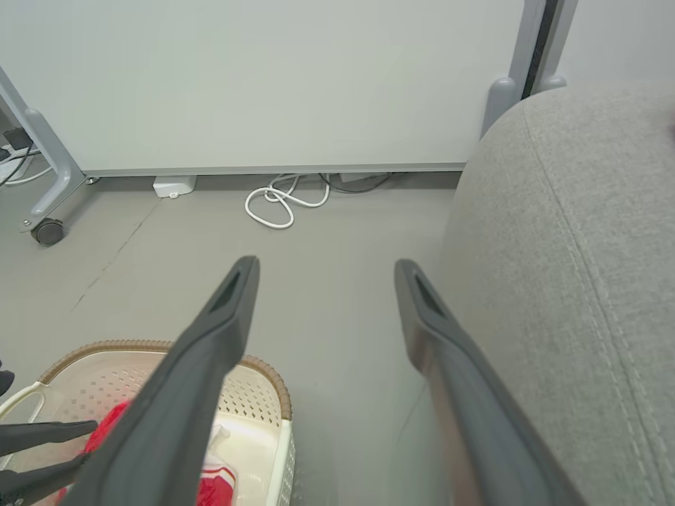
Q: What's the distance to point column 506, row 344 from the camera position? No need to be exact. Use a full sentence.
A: In camera coordinates, point column 506, row 344 has a depth of 20 cm.
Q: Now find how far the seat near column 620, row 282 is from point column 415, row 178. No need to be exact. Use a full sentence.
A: Point column 415, row 178 and the seat near column 620, row 282 sit about 66 cm from each other.
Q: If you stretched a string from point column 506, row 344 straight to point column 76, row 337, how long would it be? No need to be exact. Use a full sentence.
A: The 3D distance between point column 506, row 344 and point column 76, row 337 comes to 67 cm.
